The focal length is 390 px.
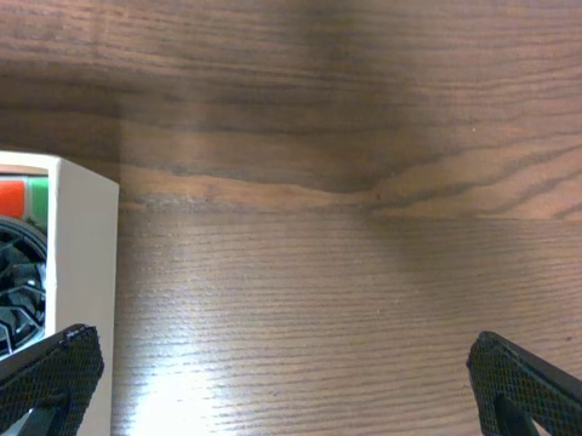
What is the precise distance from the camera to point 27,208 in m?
0.149

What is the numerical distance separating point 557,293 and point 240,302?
0.749 ft

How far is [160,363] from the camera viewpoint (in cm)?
22.0

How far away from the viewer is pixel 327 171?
245mm

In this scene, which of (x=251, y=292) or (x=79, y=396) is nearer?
(x=79, y=396)

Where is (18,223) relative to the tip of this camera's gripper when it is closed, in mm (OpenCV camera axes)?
(-90, -33, 35)

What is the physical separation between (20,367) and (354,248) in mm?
202

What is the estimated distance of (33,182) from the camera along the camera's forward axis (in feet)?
0.495

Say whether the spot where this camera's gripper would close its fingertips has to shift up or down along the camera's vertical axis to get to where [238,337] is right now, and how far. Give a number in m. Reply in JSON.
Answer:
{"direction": "down", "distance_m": 0.036}

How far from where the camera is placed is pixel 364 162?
0.251 m

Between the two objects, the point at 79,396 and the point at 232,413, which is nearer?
the point at 79,396

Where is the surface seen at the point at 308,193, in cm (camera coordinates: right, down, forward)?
(1.1, -1.5, 24.2)

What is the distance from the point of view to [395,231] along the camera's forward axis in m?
0.256

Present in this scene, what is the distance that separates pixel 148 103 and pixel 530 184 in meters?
0.262

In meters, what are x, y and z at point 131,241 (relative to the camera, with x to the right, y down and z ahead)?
(-0.089, 0.013, 0.217)

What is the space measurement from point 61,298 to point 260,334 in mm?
135

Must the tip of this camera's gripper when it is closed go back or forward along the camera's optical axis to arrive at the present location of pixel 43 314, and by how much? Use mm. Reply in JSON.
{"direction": "forward", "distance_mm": 35}

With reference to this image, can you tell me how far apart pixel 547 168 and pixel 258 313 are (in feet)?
0.753

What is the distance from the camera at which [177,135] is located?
22.4cm

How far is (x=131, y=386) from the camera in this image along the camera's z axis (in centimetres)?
21.6

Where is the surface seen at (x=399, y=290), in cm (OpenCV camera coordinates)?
(7.0, 4.7, 25.6)

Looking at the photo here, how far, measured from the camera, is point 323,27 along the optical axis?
0.246 m

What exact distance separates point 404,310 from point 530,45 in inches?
8.30

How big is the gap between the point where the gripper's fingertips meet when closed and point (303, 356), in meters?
0.154

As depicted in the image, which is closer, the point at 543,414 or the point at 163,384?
the point at 543,414
